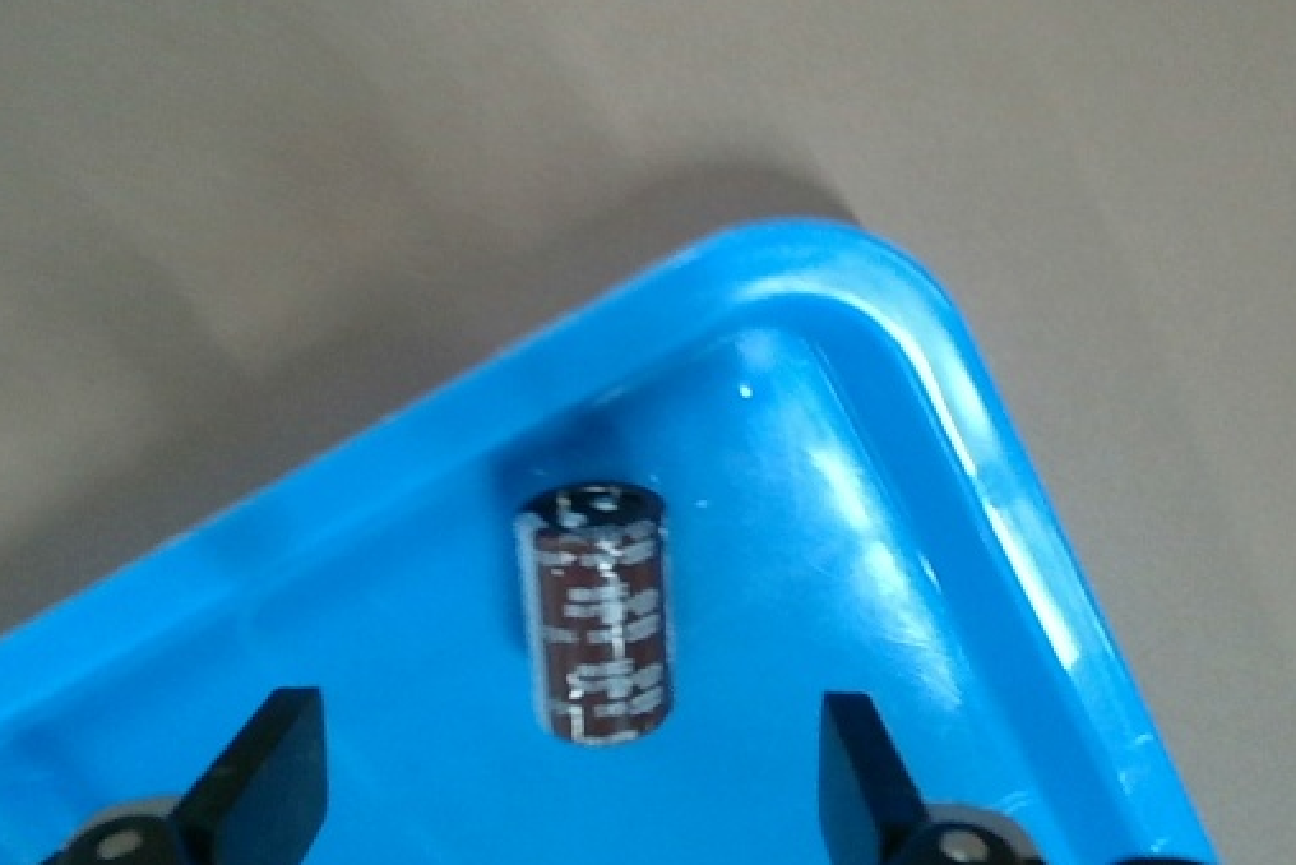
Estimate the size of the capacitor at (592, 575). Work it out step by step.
True size ≈ 5.2 cm
Edge pixels: (588, 484), (600, 743)
Apparent size = sqrt((600 - 588)^2 + (743 - 484)^2) = 259 px
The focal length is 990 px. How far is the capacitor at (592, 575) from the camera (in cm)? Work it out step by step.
Depth = focal length * true size / apparent size = 990 * 5.2 / 259 = 19.9 cm
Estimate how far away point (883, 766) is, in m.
0.129
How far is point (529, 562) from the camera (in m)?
0.191
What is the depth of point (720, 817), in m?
0.237
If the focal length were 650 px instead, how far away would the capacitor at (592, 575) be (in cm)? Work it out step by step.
Depth = focal length * true size / apparent size = 650 * 5.2 / 259 = 13.1 cm
